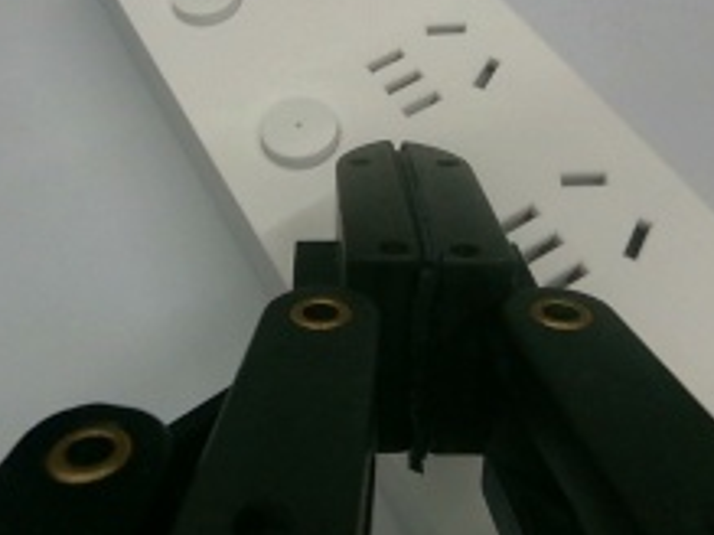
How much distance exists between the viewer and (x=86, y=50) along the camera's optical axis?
188mm

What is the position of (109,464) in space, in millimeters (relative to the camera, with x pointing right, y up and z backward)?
(-21, -17, -61)

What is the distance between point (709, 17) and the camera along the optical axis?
0.180m

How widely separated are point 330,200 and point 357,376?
65 mm

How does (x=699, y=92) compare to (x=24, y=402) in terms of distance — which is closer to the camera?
(x=24, y=402)

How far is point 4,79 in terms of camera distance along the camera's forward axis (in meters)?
0.186

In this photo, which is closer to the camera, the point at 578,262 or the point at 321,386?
the point at 321,386

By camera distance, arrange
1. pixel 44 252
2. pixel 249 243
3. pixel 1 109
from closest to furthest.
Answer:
pixel 249 243
pixel 44 252
pixel 1 109

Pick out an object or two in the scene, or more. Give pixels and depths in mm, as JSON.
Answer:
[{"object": "white power strip", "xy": [438, 89], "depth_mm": 136}]

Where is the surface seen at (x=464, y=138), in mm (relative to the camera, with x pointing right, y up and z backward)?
(20, 24, -131)

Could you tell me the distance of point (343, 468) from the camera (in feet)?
0.186

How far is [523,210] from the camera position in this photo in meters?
0.123

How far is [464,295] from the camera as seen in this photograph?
81 mm

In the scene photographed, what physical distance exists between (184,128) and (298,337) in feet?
0.310

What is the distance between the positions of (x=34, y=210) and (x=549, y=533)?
5.52 inches

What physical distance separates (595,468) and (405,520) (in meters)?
0.067

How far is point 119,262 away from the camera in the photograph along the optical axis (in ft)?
0.519

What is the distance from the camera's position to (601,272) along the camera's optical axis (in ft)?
0.384
